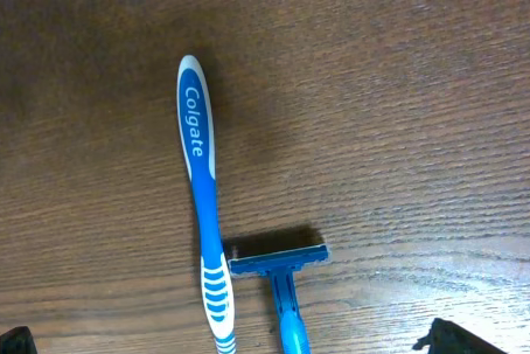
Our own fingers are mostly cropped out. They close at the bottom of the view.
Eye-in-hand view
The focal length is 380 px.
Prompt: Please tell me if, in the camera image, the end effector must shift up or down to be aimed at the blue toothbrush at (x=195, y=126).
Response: up

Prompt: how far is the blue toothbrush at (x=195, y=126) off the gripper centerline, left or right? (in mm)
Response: 9 mm left

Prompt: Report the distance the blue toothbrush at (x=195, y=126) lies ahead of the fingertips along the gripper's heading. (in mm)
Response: 74 mm

